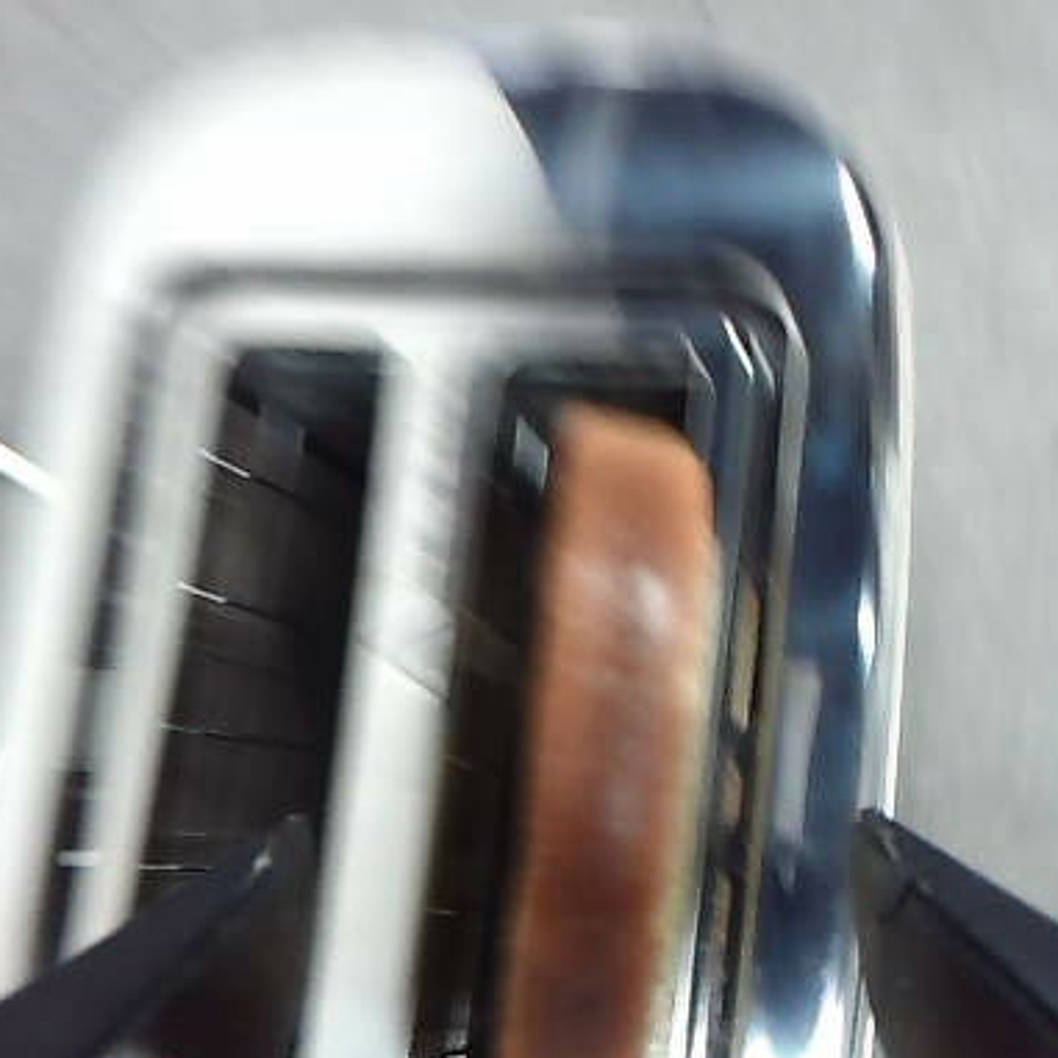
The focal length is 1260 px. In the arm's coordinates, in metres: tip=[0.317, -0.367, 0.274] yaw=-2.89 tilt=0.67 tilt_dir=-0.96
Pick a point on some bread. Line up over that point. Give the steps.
Bread: at (603, 767)
Going straight down, the gripper lands at: (699, 882)
Gap right in the picture ≈ -0.013 m
Gap up in the picture ≈ 0.018 m
Picture right, in the arm's axes = (cos(yaw), sin(yaw)) = (cos(-2.89), sin(-2.89)) = (-0.969, -0.249)
Picture up, in the arm's axes = (-sin(yaw), cos(yaw)) = (0.249, -0.969)
Move = gap right × picture right + gap up × picture up = -0.013 × (-0.969, -0.249) + 0.018 × (0.249, -0.969) = (0.017, -0.014) m
New position = tip + move = (0.317, -0.367) + (0.017, -0.014) = (0.334, -0.381) m
Distance to move = √(0.017² + (-0.014)²) = 0.022 m
Already lined up (within 0.02 m)? 0.022 ≥ 0.02, so no
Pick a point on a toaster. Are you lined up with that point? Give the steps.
Toaster: at (281, 212)
Going straight down, the gripper lands at: (699, 882)
Gap right in the picture ≈ -0.074 m
Gap up in the picture ≈ 0.125 m
Picture right, in the arm's axes = (cos(yaw), sin(yaw)) = (cos(-2.89), sin(-2.89)) = (-0.969, -0.249)
Picture up, in the arm's axes = (-sin(yaw), cos(yaw)) = (0.249, -0.969)
Move = gap right × picture right + gap up × picture up = -0.074 × (-0.969, -0.249) + 0.125 × (0.249, -0.969) = (0.103, -0.103) m
New position = tip + move = (0.317, -0.367) + (0.103, -0.103) = (0.420, -0.470) m
Distance to move = √(0.103² + (-0.103)²) = 0.146 m
Lined up (within 0.02 m)? 0.146 ≥ 0.02, so no
